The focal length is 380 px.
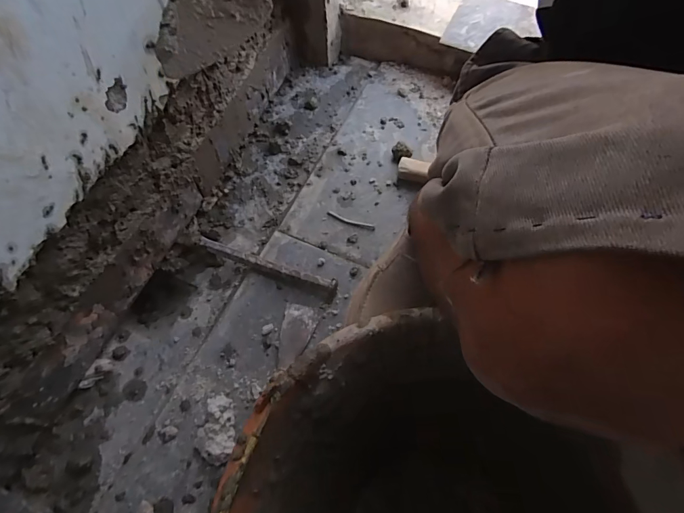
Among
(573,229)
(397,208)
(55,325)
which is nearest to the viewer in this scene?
(573,229)

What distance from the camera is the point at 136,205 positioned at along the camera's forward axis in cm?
45.3

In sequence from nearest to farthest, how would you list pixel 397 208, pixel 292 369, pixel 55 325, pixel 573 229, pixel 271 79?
1. pixel 573 229
2. pixel 292 369
3. pixel 55 325
4. pixel 397 208
5. pixel 271 79

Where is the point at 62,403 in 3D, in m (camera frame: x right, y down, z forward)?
(-0.318, 0.167, 0.436)

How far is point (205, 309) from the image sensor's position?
508 mm

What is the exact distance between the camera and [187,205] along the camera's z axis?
0.537 meters

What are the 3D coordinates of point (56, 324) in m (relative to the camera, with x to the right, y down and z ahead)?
(-0.298, 0.071, 0.400)

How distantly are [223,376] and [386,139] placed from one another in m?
0.424

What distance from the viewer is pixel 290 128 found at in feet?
2.080

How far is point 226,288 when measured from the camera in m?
0.522

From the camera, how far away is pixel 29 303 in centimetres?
36.9

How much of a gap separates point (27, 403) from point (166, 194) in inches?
10.56

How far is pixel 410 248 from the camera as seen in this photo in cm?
44.4

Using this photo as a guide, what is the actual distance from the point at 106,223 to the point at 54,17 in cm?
20.0

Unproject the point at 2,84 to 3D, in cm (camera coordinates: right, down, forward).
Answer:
(-25.0, -12.7, 28.2)

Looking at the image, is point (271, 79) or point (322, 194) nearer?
point (322, 194)

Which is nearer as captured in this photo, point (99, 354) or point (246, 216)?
point (99, 354)

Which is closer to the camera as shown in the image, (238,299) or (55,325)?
(55,325)

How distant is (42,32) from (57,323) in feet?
0.896

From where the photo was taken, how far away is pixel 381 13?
2.098 feet

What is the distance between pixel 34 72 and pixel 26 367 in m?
0.277

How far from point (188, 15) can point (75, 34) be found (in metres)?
0.101

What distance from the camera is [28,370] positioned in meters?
0.383
